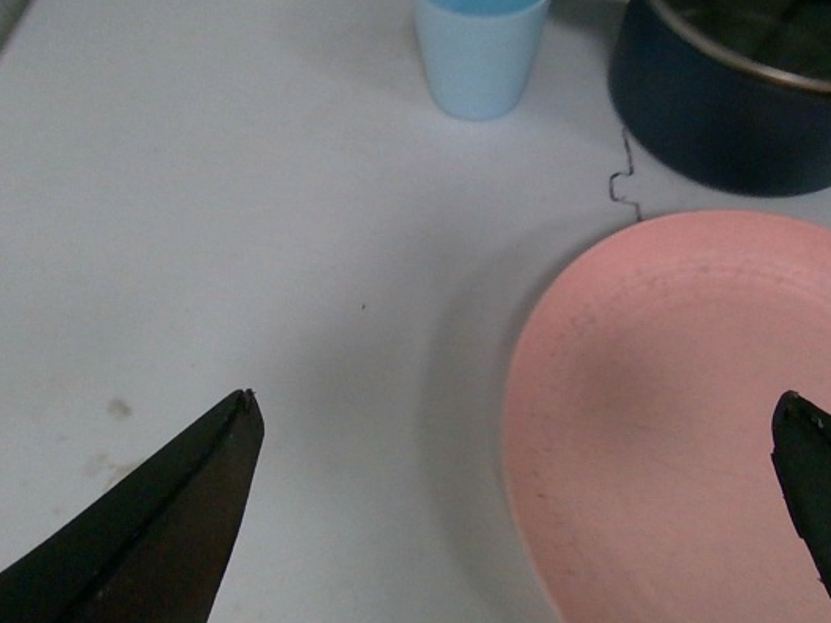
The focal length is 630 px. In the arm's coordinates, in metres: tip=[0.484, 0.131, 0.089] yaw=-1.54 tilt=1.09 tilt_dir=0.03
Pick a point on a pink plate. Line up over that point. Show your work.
Pink plate: pixel (731, 412)
Going straight down, the gripper lands at: (459, 557)
Offset right in the picture ≈ 0.124 m
Offset up in the picture ≈ 0.060 m
Picture right, in the arm's axes = (cos(yaw), sin(yaw)) = (cos(-1.54), sin(-1.54)) = (0.031, -1.000)
Picture up, in the arm's axes = (-sin(yaw), cos(yaw)) = (1.000, 0.031)
Move = offset right × picture right + offset up × picture up = 0.124 × (0.031, -1.000) + 0.060 × (1.000, 0.031) = (0.064, -0.122) m
New position = tip + move = (0.484, 0.131) + (0.064, -0.122) = (0.548, 0.009) m
Distance to move = √(0.064² + (-0.122)²) = 0.138 m
Lined up to begin with (within 0.02 m)? 0.138 ≥ 0.02, so no
